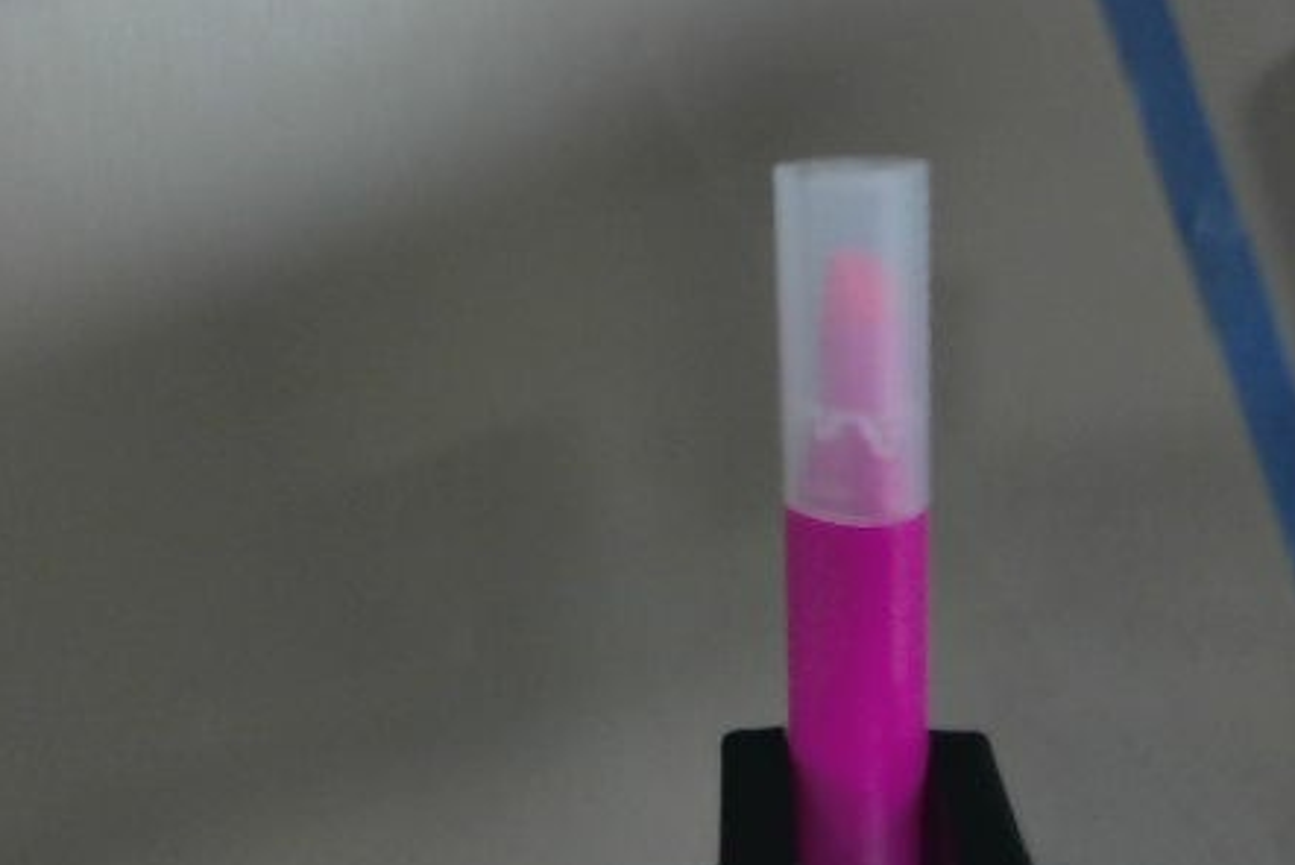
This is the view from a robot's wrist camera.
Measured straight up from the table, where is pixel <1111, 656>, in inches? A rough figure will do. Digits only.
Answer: 0
